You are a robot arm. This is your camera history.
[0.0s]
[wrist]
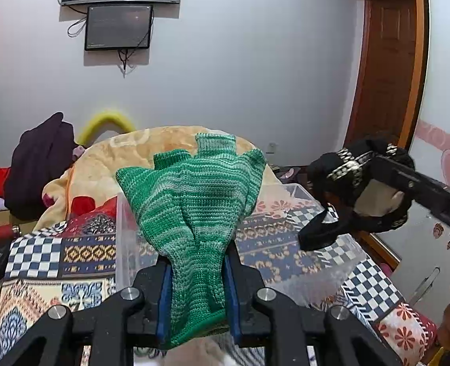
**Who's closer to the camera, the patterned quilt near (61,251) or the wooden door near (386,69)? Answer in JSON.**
{"value": "patterned quilt"}

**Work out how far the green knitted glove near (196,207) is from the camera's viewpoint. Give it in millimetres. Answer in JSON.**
{"value_mm": 108}

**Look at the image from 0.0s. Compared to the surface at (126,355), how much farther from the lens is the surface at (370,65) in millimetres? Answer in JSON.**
{"value_mm": 1737}

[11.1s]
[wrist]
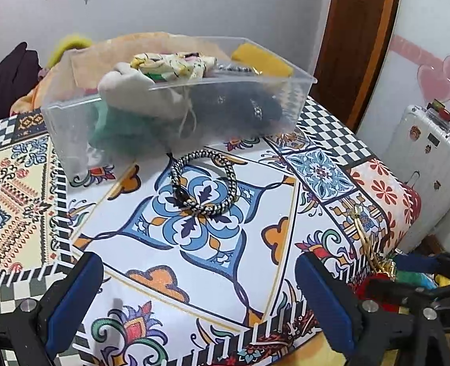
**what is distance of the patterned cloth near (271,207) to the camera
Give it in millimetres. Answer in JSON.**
{"value_mm": 199}

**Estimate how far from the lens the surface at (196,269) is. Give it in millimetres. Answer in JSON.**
{"value_mm": 154}

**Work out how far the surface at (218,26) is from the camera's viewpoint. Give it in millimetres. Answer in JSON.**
{"value_mm": 1537}

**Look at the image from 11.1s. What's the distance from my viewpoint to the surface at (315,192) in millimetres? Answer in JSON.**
{"value_mm": 220}

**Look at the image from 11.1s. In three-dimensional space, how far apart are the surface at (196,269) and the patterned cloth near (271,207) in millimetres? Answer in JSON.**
{"value_mm": 81}

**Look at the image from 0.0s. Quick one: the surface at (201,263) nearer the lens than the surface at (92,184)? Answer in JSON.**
{"value": true}

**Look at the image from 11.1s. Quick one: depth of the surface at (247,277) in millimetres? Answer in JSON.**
{"value_mm": 156}

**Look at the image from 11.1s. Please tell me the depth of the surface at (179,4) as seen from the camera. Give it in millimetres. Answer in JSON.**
{"value_mm": 1297}

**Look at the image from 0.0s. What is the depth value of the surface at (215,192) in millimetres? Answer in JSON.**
{"value_mm": 112}

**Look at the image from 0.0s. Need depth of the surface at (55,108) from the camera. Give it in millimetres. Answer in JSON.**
{"value_mm": 1222}

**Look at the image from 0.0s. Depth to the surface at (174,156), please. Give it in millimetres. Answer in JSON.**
{"value_mm": 128}

